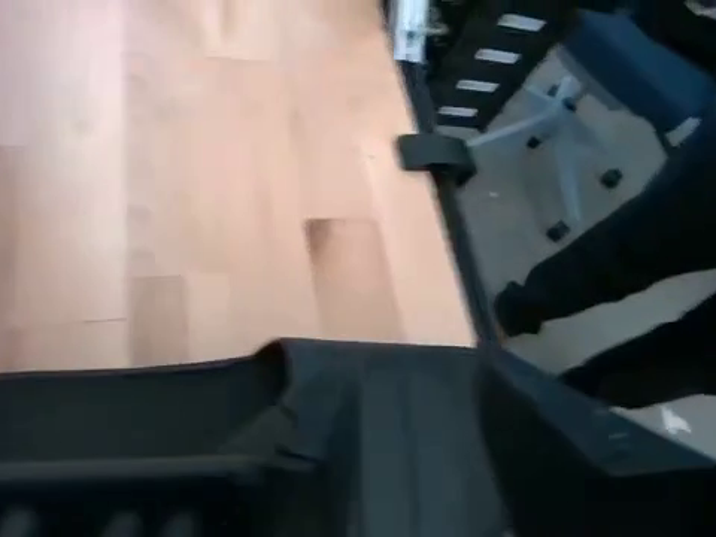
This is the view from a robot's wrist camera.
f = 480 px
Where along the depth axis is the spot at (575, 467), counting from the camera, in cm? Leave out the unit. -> 6.3
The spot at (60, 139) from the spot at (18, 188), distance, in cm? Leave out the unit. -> 3.3
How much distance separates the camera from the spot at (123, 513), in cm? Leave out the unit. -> 3.7
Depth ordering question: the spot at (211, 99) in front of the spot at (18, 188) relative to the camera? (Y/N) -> N
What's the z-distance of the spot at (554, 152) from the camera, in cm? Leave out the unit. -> 153.5
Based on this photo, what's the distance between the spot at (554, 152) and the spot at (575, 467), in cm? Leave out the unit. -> 164.0
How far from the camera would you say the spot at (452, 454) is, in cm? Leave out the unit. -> 18.6
